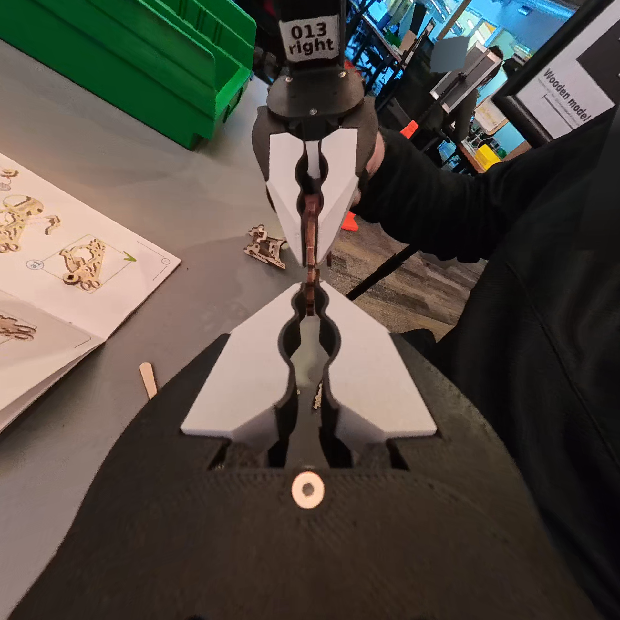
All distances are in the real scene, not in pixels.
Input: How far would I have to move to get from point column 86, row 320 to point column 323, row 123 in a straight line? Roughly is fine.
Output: around 8 inches
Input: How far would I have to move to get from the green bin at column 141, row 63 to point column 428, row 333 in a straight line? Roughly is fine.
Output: around 19 inches
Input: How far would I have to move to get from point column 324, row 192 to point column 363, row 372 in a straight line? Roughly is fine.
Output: around 5 inches
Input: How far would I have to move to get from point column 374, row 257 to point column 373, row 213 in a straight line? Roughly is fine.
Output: around 64 inches
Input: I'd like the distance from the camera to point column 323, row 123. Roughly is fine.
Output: around 7 inches
